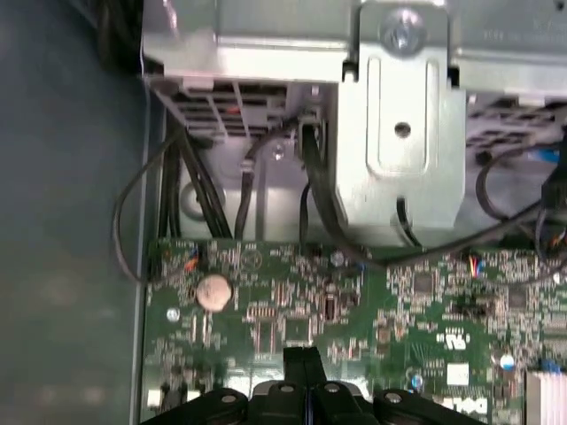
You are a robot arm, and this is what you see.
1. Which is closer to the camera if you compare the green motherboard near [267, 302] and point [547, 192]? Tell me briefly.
That's point [547, 192].
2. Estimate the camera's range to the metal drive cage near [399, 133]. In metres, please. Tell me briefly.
About 0.130m from the camera.
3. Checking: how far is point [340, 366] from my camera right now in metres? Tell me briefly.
0.205m.
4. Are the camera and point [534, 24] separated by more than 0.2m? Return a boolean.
False
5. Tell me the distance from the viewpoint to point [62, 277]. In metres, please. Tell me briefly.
About 0.128m from the camera.
